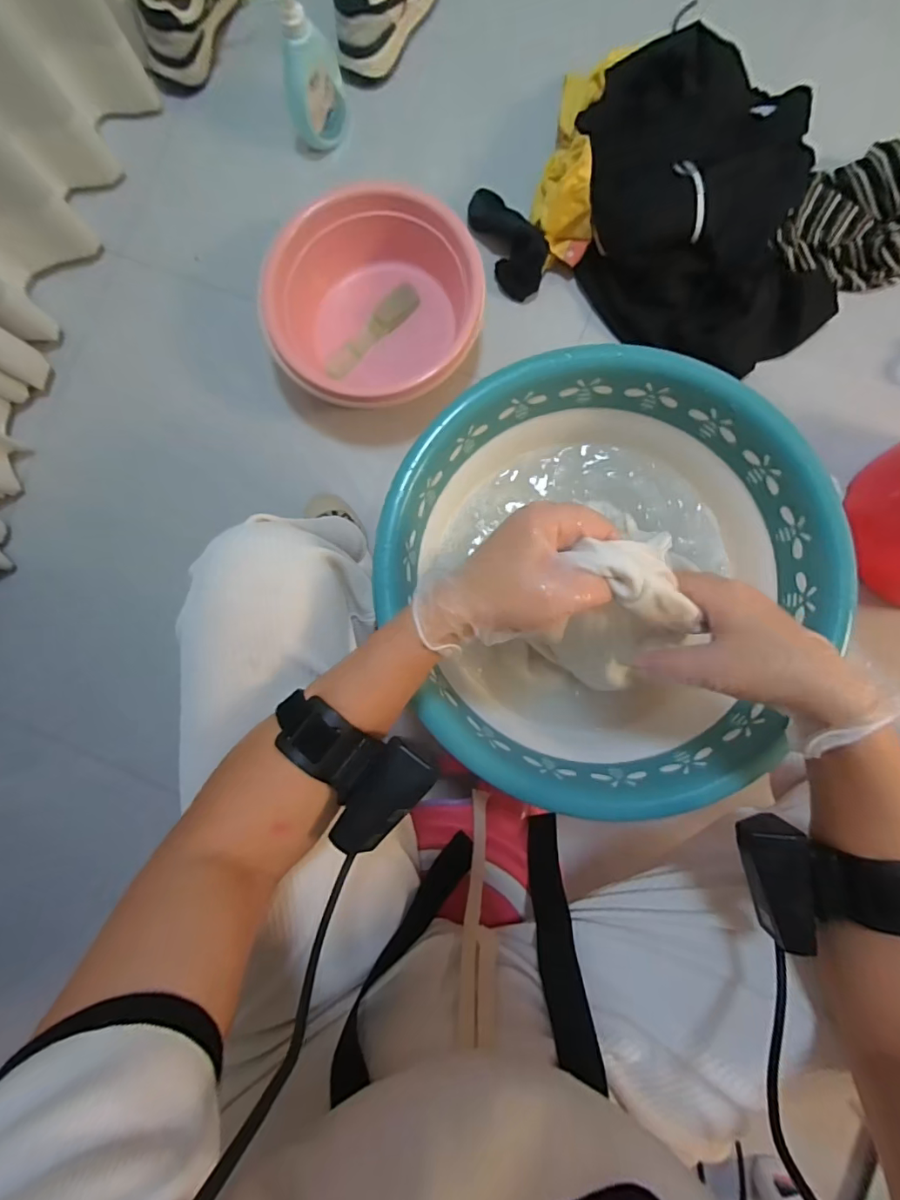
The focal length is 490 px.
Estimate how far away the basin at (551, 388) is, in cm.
45.5
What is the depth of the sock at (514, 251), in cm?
79.6
